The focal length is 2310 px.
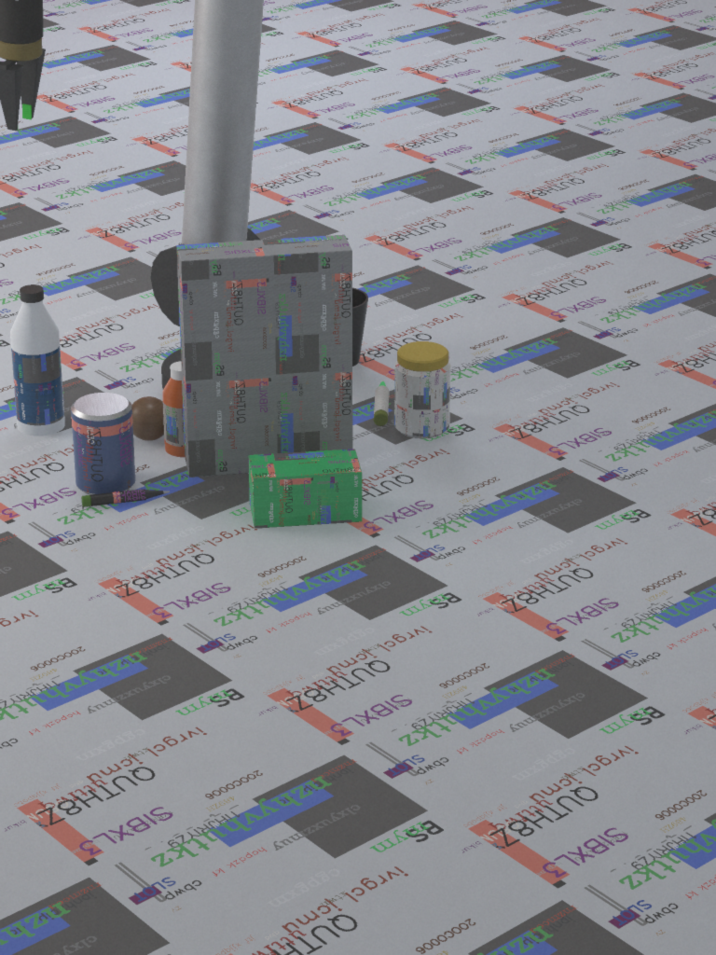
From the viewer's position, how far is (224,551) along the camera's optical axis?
271.1cm

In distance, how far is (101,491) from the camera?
282.7 cm

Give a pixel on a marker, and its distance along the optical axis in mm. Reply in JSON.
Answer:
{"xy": [381, 405], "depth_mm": 3022}

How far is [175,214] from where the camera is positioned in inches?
145.64

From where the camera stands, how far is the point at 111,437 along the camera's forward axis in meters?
2.796

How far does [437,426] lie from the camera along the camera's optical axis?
2.968 meters

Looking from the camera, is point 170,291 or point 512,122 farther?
point 512,122

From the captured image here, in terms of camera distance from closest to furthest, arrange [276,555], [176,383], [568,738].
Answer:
[568,738] → [276,555] → [176,383]

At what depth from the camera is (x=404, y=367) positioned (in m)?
2.942

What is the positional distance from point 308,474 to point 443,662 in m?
0.355

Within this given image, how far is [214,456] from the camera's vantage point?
287.1cm

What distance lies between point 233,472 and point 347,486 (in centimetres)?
19.7

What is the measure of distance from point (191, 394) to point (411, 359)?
0.294 meters

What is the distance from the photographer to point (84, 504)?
280.3 centimetres

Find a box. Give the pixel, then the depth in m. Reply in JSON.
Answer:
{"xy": [265, 350], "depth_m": 2.817}

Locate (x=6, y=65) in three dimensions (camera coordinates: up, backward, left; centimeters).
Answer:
(55.7, -312.8, 47.5)

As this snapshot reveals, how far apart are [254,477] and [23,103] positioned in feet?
2.618

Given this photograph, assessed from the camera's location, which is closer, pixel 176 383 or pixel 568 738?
pixel 568 738

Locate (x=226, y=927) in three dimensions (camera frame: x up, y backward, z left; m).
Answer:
(-0.407, -2.090, 0.119)
